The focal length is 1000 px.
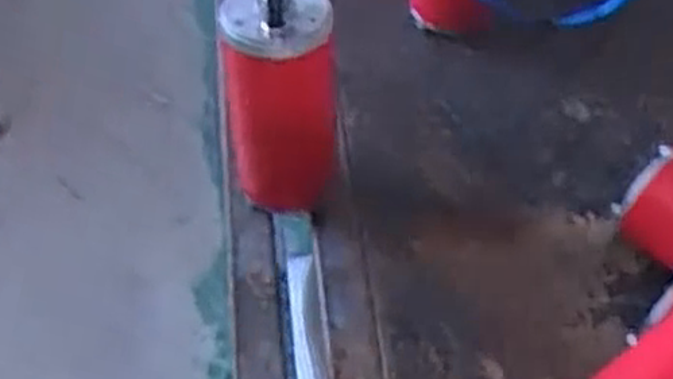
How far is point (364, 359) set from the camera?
0.686m

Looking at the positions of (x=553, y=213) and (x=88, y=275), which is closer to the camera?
(x=553, y=213)

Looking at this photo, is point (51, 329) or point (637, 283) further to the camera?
point (51, 329)

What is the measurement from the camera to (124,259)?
167.2cm

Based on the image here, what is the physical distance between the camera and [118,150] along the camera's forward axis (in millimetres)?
1785

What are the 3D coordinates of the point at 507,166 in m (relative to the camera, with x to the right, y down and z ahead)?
(0.138, -0.018, 0.800)

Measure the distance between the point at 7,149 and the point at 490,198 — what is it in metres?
1.215

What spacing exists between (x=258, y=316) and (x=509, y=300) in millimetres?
181

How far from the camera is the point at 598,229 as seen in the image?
769mm

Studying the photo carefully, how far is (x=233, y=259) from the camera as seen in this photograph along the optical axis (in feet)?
2.401

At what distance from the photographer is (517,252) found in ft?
2.496

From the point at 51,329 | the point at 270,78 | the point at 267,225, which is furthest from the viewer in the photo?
the point at 51,329

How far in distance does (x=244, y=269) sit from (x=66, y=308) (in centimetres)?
100.6

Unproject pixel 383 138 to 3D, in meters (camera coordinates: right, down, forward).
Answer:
(0.039, -0.042, 0.821)

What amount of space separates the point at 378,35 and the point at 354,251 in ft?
0.755

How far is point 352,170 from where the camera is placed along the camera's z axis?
0.796m

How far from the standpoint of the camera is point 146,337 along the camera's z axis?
1.598 metres

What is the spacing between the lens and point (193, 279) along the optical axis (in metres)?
1.613

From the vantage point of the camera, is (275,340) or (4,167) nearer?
(275,340)

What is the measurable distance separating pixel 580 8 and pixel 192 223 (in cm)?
100.2

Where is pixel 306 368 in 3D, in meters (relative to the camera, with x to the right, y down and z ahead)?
(-0.019, 0.121, 0.685)

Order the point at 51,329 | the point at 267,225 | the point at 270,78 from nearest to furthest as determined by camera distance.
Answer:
1. the point at 270,78
2. the point at 267,225
3. the point at 51,329

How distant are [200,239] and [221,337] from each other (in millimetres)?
170
